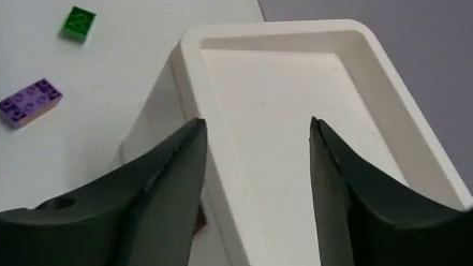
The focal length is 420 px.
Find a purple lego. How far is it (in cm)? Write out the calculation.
Pixel: (38, 98)
Endpoints: (22, 90), (37, 116)
Span in pixels = sqrt((37 - 22)^2 + (116 - 90)^2) = 30 px
Physical span: about 3.4 cm
Distance = focal length * physical span / span in pixels = 420 * 3.4 / 30 = 47.6 cm
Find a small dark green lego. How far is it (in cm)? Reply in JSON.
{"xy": [78, 23], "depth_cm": 56.8}
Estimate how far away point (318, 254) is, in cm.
28.3
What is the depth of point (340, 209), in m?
0.091
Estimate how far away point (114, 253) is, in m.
0.068
